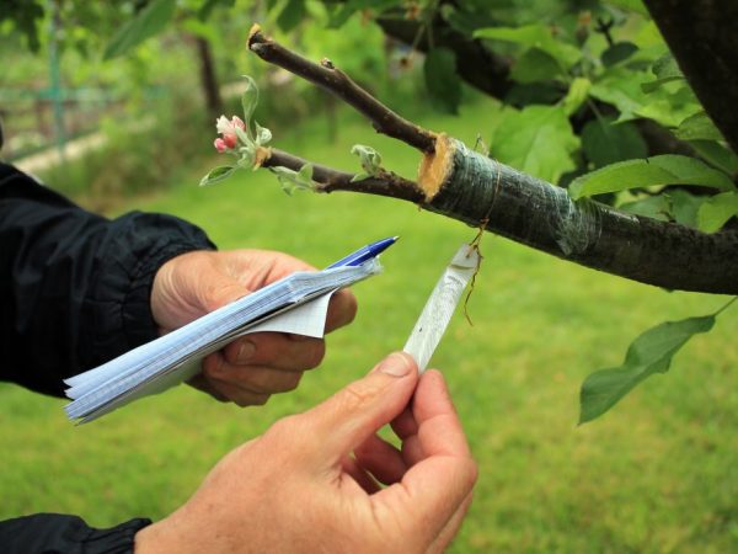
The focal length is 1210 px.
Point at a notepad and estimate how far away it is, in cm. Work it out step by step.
Pixel: (209, 336)
Endpoints: (64, 408), (376, 262)
Apparent size = sqrt((376 - 64)**2 + (408 - 262)**2) = 344 px
Physical size ~ 19.8 cm
Distance from the camera = focal length * physical size / apparent size = 1210 * 19.8 / 344 = 69.6 cm
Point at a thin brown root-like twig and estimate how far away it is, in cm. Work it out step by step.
Pixel: (342, 91)
Endpoints: (249, 35), (433, 145)
Apparent size = sqrt((433 - 249)**2 + (145 - 35)**2) = 214 px
Physical size ~ 9.7 cm
Distance from the camera = focal length * physical size / apparent size = 1210 * 9.7 / 214 = 54.8 cm
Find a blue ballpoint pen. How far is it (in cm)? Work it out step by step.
Pixel: (364, 252)
Endpoints: (326, 268), (397, 238)
Apparent size = sqrt((397 - 326)**2 + (268 - 238)**2) = 77 px
Physical size ~ 4.7 cm
Distance from the camera = focal length * physical size / apparent size = 1210 * 4.7 / 77 = 73.9 cm
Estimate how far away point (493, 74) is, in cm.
97.4
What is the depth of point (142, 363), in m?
0.695
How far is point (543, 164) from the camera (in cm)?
77.2
